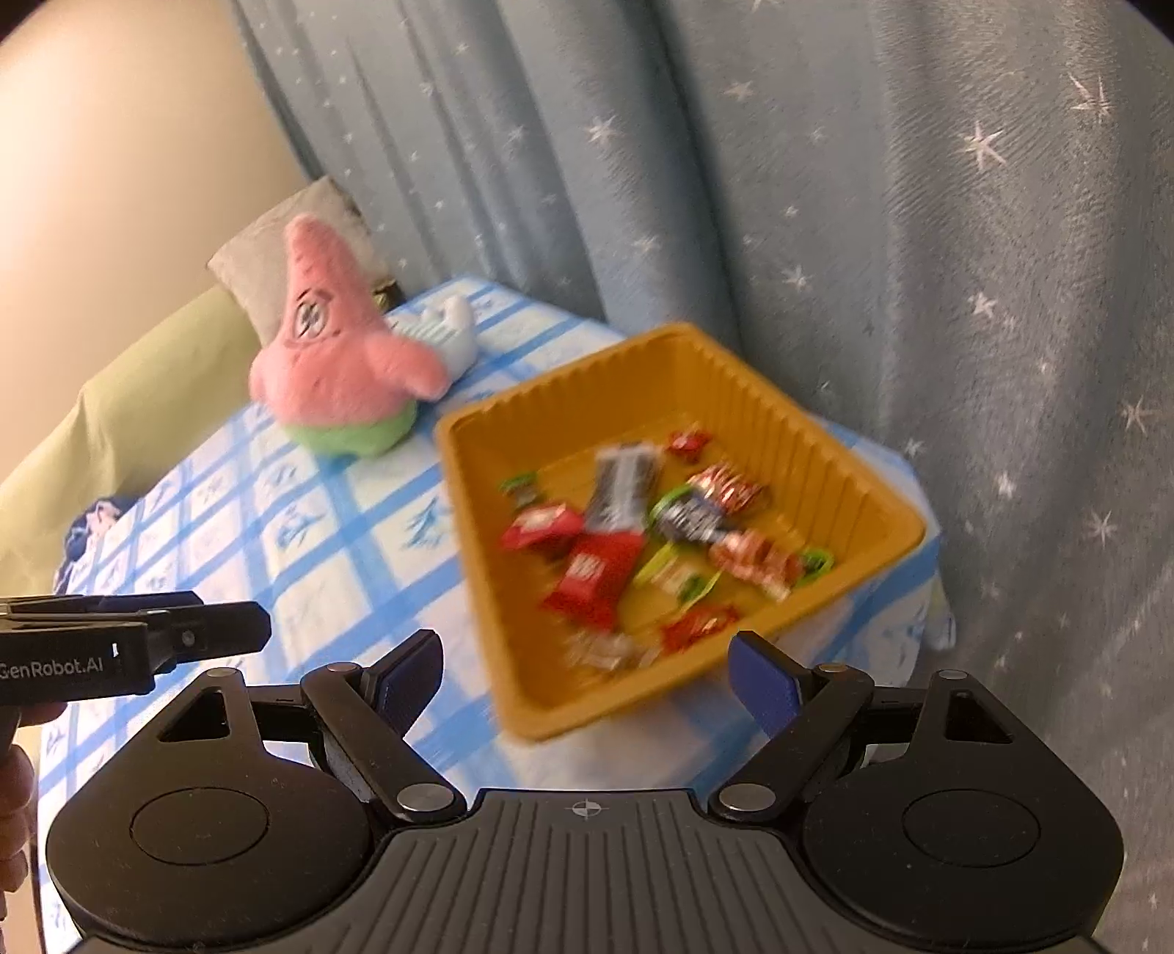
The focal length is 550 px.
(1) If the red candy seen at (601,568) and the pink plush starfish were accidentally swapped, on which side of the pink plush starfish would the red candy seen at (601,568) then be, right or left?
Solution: left
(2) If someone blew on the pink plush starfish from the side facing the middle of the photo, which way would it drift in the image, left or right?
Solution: left
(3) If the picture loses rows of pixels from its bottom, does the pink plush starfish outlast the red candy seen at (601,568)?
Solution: yes
